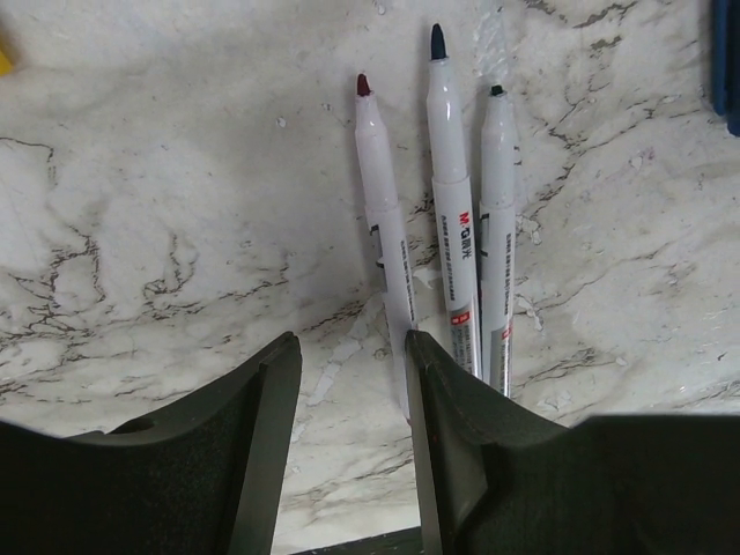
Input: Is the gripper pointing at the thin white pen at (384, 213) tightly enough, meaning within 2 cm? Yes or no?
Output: no
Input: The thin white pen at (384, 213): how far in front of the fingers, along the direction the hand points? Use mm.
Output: 14 mm
